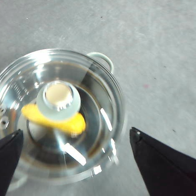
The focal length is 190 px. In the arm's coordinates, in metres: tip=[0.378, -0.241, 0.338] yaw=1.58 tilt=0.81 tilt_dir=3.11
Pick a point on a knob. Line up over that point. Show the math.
Knob: pixel (57, 99)
Going straight down, the gripper lands at: (71, 165)
Offset right in the image ≈ -0.023 m
Offset up in the image ≈ 0.084 m
Image right, in the arm's axes = (cos(yaw), sin(yaw)) = (cos(1.58), sin(1.58)) = (-0.009, 1.000)
Image up, in the arm's axes = (-sin(yaw), cos(yaw)) = (-1.000, -0.009)
Move = offset right · image right + offset up · image up = -0.023 · (-0.009, 1.000) + 0.084 · (-1.000, -0.009) = (-0.084, -0.024) m
Goal = tip + move = (0.378, -0.241) + (-0.084, -0.024) = (0.294, -0.265) m
Length of the move = √((-0.084)² + (-0.024)²) = 0.087 m
Lined up already (within 0.02 m)? 0.087 ≥ 0.02, so no
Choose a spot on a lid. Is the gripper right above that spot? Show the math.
Lid: pixel (16, 96)
Going straight down, the gripper lands at: (71, 165)
Offset right in the image ≈ -0.108 m
Offset up in the image ≈ 0.126 m
Image right, in the arm's axes = (cos(yaw), sin(yaw)) = (cos(1.58), sin(1.58)) = (-0.009, 1.000)
Image up, in the arm's axes = (-sin(yaw), cos(yaw)) = (-1.000, -0.009)
Move = offset right · image right + offset up · image up = -0.108 · (-0.009, 1.000) + 0.126 · (-1.000, -0.009) = (-0.125, -0.109) m
Goal = tip + move = (0.378, -0.241) + (-0.125, -0.109) = (0.253, -0.350) m
Length of the move = √((-0.125)² + (-0.109)²) = 0.166 m
Lined up (within 0.02 m)? 0.166 ≥ 0.02, so no
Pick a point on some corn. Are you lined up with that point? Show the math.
Corn: pixel (73, 124)
Going straight down, the gripper lands at: (71, 165)
Offset right in the image ≈ 0.004 m
Offset up in the image ≈ 0.079 m
Image right, in the arm's axes = (cos(yaw), sin(yaw)) = (cos(1.58), sin(1.58)) = (-0.009, 1.000)
Image up, in the arm's axes = (-sin(yaw), cos(yaw)) = (-1.000, -0.009)
Move = offset right · image right + offset up · image up = 0.004 · (-0.009, 1.000) + 0.079 · (-1.000, -0.009) = (-0.079, 0.003) m
Goal = tip + move = (0.378, -0.241) + (-0.079, 0.003) = (0.299, -0.238) m
Length of the move = √((-0.079)² + 0.003²) = 0.079 m
Lined up (within 0.02 m)? 0.079 ≥ 0.02, so no
